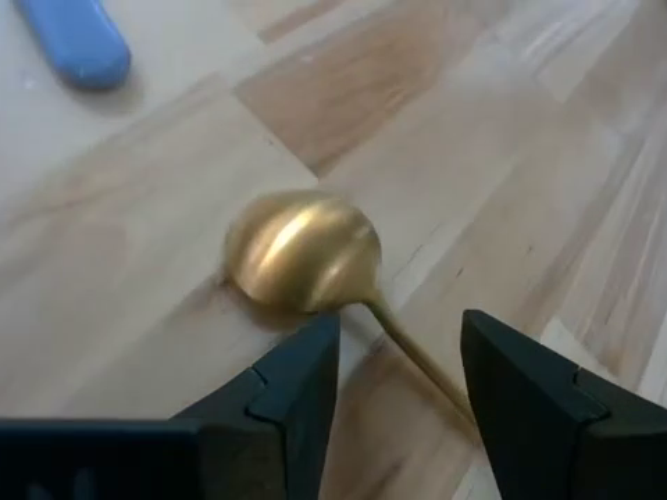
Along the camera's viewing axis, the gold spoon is 0.12m out.
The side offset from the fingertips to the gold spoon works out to 0.03m left.
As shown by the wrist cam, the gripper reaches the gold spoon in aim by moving up.
